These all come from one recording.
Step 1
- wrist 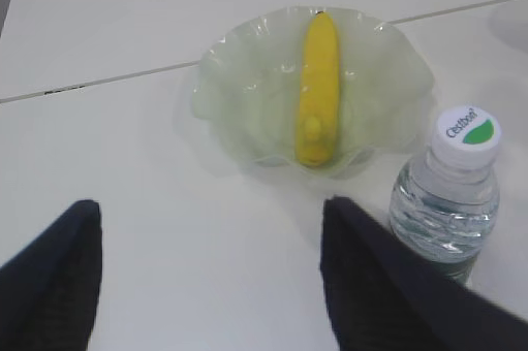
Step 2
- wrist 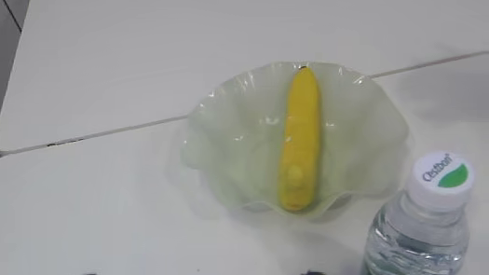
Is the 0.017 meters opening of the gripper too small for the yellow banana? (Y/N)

Y

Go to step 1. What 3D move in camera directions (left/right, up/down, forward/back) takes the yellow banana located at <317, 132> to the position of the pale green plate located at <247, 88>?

0.039 meters to the left, 0.037 meters up and 0.148 meters forward

